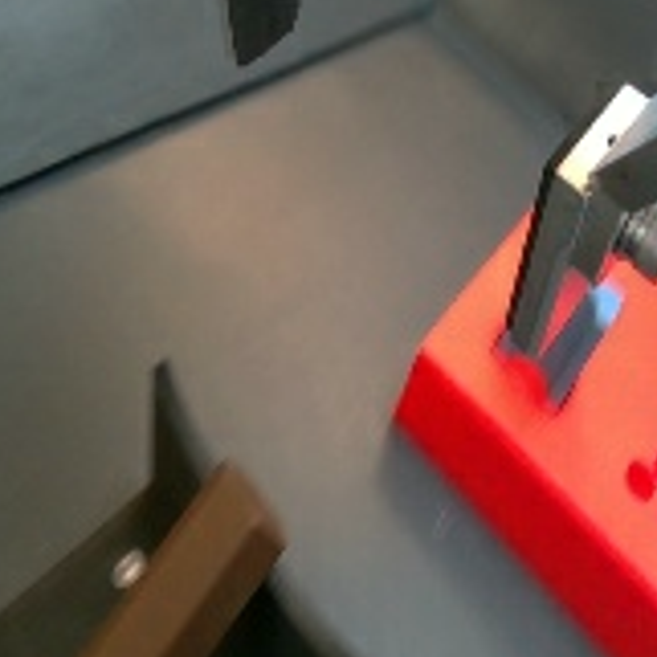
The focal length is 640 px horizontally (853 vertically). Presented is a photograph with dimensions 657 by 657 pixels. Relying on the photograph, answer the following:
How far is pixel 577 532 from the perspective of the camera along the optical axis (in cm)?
29.4

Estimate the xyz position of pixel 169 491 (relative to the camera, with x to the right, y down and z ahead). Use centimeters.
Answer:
(-6.8, 5.2, 27.9)

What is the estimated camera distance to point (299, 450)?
331 mm

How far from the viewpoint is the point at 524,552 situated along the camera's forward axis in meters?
0.324

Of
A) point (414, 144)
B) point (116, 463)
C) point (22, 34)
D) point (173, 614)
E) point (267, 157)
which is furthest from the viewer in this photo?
point (414, 144)

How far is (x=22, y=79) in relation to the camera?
1.203 ft

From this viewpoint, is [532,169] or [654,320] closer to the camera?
[654,320]

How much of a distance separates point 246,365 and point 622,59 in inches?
14.41

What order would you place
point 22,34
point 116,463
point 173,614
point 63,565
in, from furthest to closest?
point 22,34
point 116,463
point 63,565
point 173,614

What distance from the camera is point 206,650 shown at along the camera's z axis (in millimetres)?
221

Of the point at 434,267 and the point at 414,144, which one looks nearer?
the point at 434,267

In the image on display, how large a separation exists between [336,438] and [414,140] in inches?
8.54

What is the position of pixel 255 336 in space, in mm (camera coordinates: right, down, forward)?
(-41, 3, 359)

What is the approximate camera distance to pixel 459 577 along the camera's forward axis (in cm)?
31.7

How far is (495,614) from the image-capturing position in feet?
1.022

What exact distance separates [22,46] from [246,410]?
206 millimetres

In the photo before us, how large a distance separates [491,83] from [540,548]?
1.113 ft

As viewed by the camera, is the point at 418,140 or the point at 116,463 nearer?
the point at 116,463

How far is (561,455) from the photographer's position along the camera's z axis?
303mm

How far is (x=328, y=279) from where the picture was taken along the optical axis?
15.46 inches

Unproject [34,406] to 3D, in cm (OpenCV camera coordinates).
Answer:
(-14.0, 2.7, 31.0)

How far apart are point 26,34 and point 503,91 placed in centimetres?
37.6

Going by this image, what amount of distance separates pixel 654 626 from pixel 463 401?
0.113m
